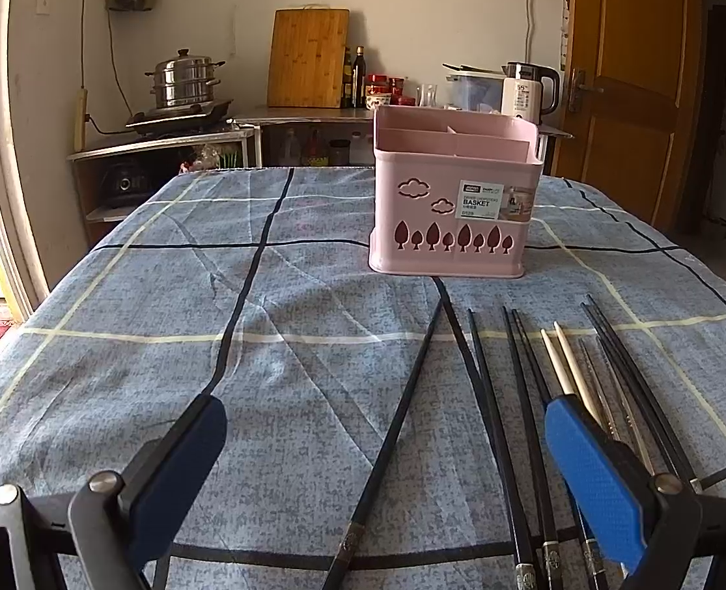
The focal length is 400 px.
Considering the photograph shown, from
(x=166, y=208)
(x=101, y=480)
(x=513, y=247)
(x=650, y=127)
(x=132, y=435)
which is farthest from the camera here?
(x=650, y=127)

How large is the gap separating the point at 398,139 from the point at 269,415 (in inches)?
10.10

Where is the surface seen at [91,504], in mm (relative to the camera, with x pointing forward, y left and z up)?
(56, 52, -40)

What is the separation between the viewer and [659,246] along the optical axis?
422 mm

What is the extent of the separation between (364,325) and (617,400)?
183 millimetres

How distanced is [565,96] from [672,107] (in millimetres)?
610

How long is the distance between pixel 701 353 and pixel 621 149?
5.011ft

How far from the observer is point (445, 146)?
1.115ft

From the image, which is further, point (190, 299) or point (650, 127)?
point (650, 127)

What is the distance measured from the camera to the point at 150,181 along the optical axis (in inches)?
51.63

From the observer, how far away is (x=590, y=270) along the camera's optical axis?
35.5 centimetres

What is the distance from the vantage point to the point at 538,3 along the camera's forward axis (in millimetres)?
1325

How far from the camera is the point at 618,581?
0.115 metres

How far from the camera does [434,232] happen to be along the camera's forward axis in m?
0.341

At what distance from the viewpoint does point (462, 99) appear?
4.611 feet

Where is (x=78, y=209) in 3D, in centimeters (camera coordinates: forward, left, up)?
(119.8, 106.9, 30.9)

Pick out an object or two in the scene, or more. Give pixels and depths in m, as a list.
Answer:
- single black chopstick (389,449): 0.194 m
- blue checked cloth (161,357): 0.247 m
- wooden door (624,44): 1.111 m
- pink utensil basket (450,200): 0.321 m
- cutting board (308,56): 1.396 m
- kettle (530,90): 1.147 m
